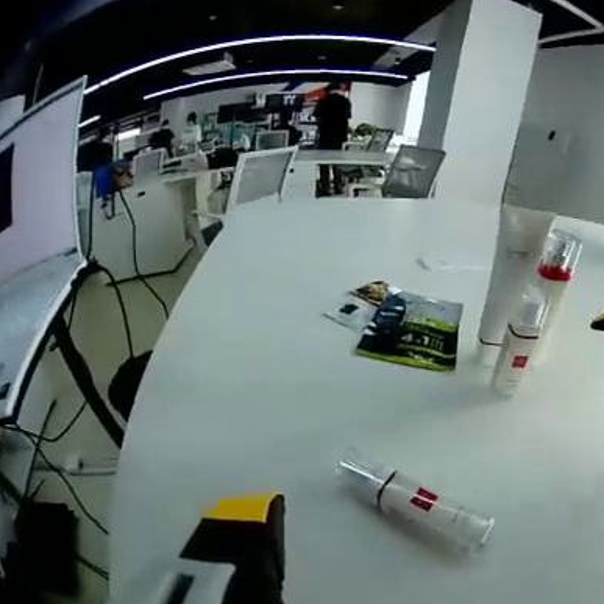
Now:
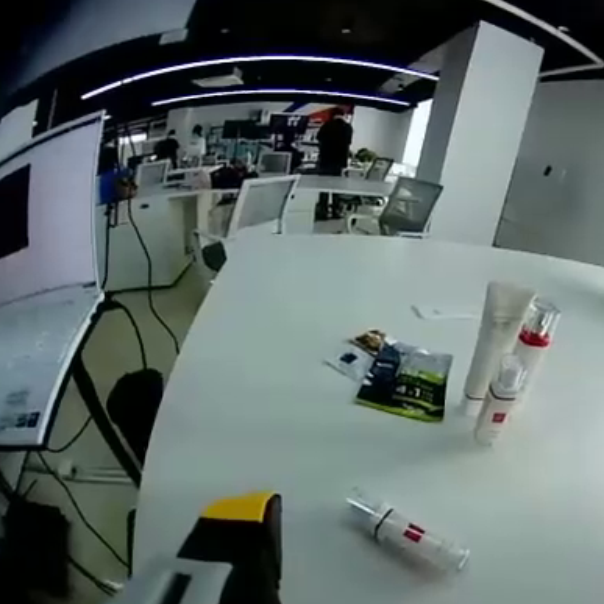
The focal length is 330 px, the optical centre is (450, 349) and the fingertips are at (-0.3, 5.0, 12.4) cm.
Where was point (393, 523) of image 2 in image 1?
[399, 489]
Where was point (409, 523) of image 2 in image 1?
[419, 488]
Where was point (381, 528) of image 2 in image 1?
[384, 495]
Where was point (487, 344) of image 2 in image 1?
[502, 284]
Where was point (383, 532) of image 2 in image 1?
[386, 501]
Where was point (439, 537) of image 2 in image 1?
[455, 504]
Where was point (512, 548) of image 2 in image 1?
[542, 514]
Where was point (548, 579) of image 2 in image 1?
[585, 550]
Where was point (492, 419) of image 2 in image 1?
[512, 363]
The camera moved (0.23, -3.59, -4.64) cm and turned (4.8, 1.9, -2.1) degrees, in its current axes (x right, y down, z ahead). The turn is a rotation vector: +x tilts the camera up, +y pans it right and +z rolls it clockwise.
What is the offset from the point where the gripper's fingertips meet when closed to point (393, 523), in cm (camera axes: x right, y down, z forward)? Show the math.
Same point in image 1: (399, 489)
Lens distortion: too large to triangulate
Depth ≈ 25.8 cm
Right of the camera ≈ -5.0 cm
Down from the camera ≈ 15.3 cm
Offset = (right, down, depth) − fingertips = (-5.0, 15.3, 25.8) − (-0.3, 5.0, 12.4) = (-4.7, 10.3, 13.4) cm
Is that point where the fingertips would close? no
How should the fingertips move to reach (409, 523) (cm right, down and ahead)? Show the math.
Same point in image 1: (419, 488)
Lens distortion: too large to triangulate
Depth ≈ 26.0 cm
Right of the camera ≈ -3.6 cm
Down from the camera ≈ 15.3 cm
Offset = (right, down, depth) − fingertips = (-3.6, 15.3, 26.0) − (-0.3, 5.0, 12.4) = (-3.3, 10.3, 13.6) cm
Is that point where the fingertips would close? no
